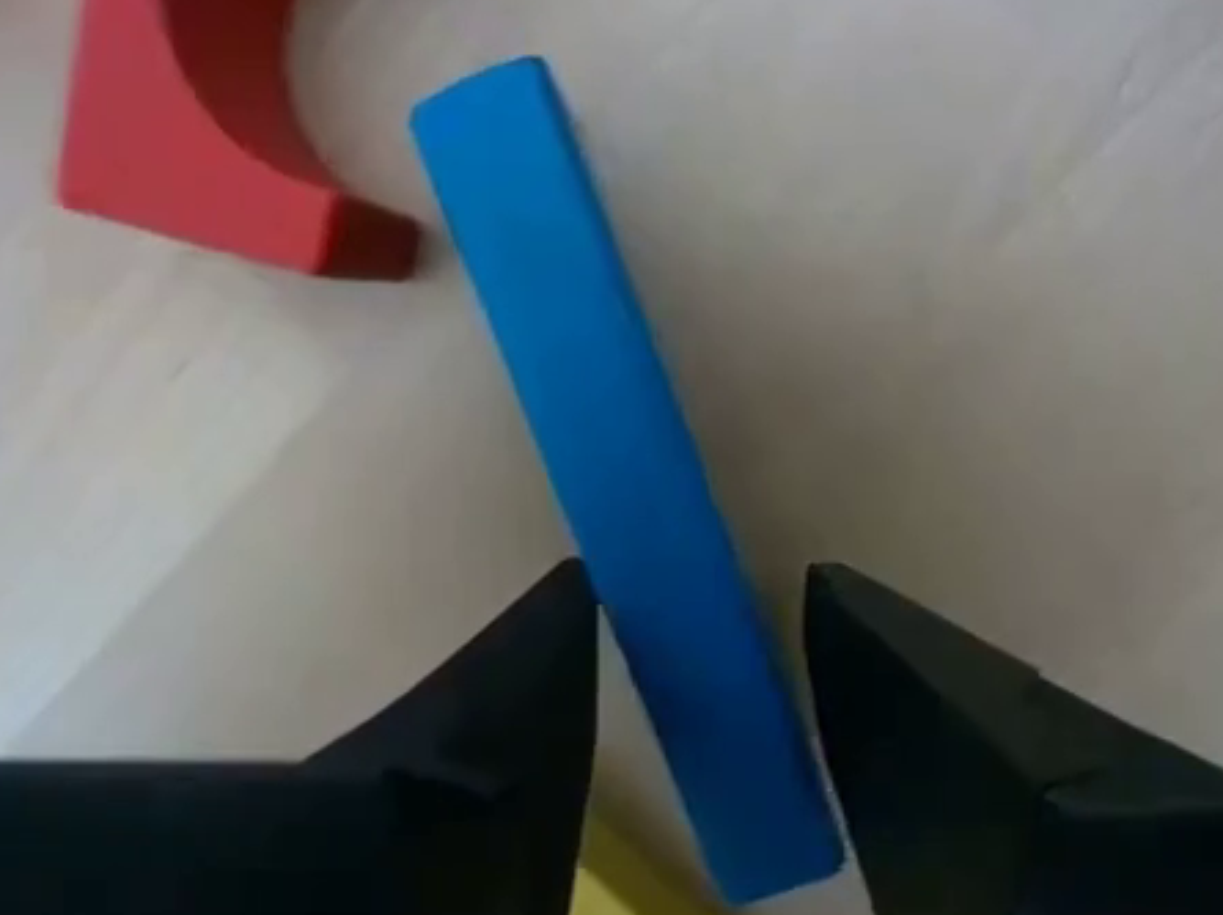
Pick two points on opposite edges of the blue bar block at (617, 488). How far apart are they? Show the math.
Real span ≈ 1.5 cm
Endpoints: (561, 510), (699, 456)
Span in the image = √((699 - 561)² + (510 - 456)²) = 148 px
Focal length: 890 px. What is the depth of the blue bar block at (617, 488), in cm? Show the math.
Distance = focal length × real span / span in the image = 890 × 1.5 / 148 = 9.0 cm
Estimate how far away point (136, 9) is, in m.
0.087
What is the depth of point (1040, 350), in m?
0.115
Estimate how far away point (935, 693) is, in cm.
7.1
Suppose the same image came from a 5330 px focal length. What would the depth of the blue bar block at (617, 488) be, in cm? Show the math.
Distance = focal length × real span / span in the image = 5330 × 1.5 / 148 = 54.0 cm
